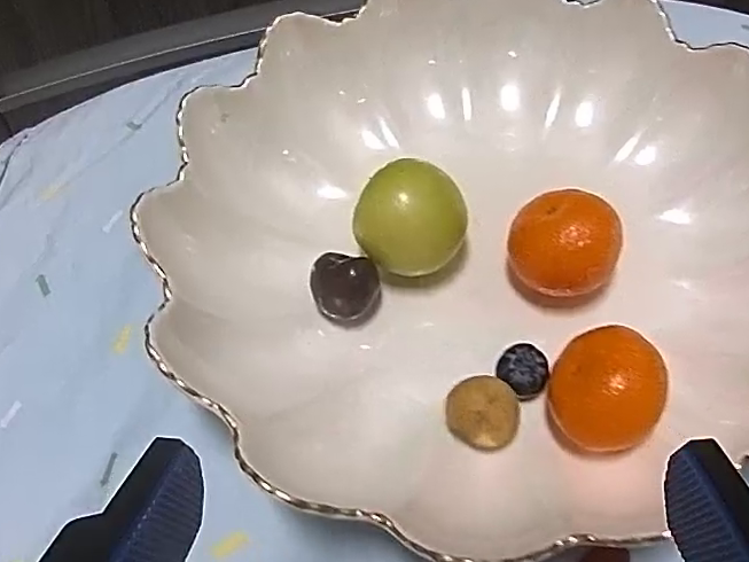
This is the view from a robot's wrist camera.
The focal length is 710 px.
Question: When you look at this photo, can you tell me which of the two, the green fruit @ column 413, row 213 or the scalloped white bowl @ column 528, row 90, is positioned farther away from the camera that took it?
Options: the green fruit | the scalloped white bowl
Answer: the scalloped white bowl

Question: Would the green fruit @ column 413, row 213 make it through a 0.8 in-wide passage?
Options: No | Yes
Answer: No

